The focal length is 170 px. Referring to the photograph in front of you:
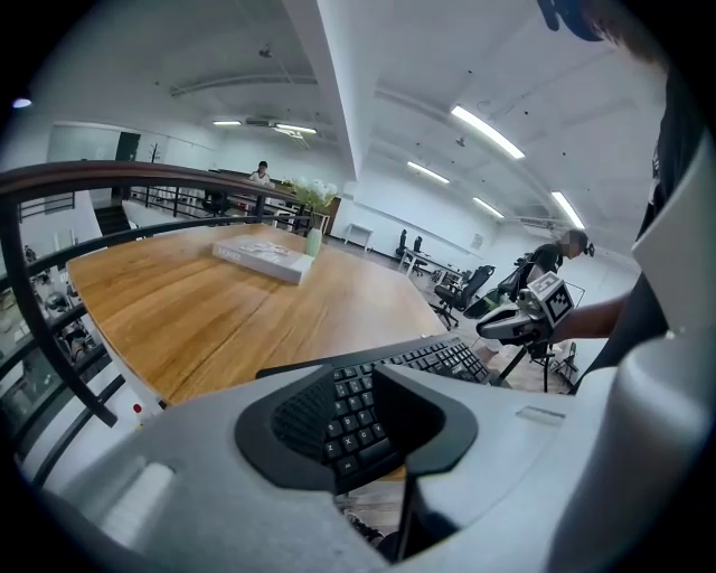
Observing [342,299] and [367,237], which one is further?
[367,237]

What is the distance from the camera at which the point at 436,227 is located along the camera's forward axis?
215.07 inches

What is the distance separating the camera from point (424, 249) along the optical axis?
5740mm

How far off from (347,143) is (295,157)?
11.583 ft

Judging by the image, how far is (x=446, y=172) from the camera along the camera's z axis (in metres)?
4.253

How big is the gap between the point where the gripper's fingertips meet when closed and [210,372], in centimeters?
20.0

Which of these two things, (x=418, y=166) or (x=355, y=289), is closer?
(x=355, y=289)

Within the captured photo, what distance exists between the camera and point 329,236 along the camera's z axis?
19.149 feet

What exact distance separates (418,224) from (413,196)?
97.3 cm

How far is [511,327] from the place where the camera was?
24.9 cm

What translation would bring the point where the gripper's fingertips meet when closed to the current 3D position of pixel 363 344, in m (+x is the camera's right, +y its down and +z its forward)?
(0.004, 0.065, 0.213)

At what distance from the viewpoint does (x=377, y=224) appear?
558.2cm

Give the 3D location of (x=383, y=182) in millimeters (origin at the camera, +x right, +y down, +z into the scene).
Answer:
(874, -3367, 5066)

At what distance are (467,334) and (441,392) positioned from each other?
3.215 m

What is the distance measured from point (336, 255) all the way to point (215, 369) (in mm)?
758

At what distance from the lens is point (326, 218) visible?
5.567m

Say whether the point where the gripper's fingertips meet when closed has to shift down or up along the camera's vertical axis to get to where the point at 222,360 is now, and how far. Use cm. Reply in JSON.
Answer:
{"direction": "down", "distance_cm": 4.7}

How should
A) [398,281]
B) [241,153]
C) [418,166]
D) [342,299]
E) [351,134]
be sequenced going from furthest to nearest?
[241,153]
[418,166]
[351,134]
[398,281]
[342,299]

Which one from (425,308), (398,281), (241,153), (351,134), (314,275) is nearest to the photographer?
(314,275)

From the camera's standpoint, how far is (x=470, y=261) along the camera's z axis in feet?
18.965

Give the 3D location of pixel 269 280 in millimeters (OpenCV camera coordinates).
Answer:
(-225, -11, 404)

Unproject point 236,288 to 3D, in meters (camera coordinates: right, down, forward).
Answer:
(-0.261, 0.008, 0.323)

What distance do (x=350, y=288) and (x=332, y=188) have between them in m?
0.353

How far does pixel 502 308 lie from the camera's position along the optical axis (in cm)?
30.3

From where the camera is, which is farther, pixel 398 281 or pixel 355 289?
pixel 398 281

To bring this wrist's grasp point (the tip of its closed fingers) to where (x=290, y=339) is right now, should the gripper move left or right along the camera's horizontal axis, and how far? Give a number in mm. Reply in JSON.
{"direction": "left", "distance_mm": 119}

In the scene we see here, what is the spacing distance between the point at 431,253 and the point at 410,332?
6066 mm
